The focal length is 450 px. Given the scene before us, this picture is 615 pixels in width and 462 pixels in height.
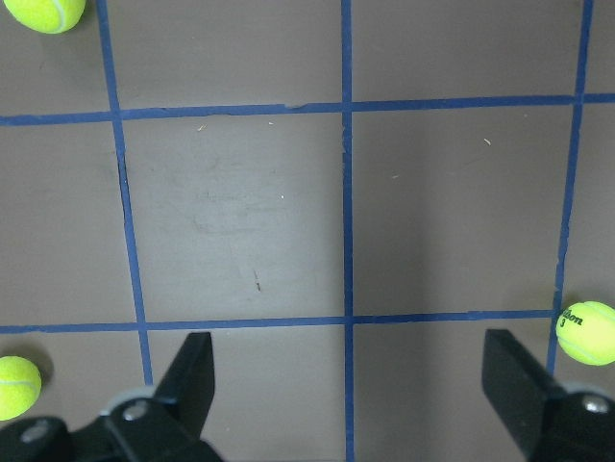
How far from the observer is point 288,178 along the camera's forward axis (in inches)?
18.94

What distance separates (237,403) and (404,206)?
0.31 meters

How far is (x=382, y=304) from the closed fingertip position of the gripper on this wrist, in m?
0.36

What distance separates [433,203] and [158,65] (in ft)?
1.05

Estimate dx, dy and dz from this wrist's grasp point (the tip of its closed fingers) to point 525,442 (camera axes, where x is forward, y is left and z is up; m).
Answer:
(-0.046, -0.042, -0.015)

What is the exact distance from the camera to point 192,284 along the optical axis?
0.51 meters

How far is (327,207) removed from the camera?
0.49m

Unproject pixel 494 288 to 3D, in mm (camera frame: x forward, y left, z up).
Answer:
(511, -204, -67)

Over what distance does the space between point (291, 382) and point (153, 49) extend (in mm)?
397

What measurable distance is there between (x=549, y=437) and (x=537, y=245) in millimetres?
462

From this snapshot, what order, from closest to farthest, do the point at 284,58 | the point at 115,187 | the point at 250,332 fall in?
the point at 284,58, the point at 115,187, the point at 250,332

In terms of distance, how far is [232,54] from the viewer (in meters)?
0.45

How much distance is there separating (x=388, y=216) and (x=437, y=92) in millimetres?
137

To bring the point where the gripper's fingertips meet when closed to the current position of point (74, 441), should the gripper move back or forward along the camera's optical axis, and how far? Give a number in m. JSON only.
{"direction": "back", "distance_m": 0.062}

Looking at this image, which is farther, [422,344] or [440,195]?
[422,344]

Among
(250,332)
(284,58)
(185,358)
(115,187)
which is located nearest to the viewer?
(185,358)

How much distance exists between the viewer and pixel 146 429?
0.09 meters

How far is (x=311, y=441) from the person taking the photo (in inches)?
21.93

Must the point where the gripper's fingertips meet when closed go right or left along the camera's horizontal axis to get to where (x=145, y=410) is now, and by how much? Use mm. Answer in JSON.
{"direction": "left", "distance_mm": 49}

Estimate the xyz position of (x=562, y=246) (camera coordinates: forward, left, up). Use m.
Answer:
(0.500, -0.276, -0.020)

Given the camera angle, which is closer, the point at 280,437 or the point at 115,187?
the point at 115,187

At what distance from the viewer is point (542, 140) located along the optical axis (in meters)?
0.47

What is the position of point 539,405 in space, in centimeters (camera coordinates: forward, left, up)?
(10.8, -5.4, -4.2)

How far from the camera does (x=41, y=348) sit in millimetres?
526

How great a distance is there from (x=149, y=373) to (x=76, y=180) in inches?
9.37

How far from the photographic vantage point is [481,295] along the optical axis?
51.3 cm

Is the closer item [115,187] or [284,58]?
[284,58]
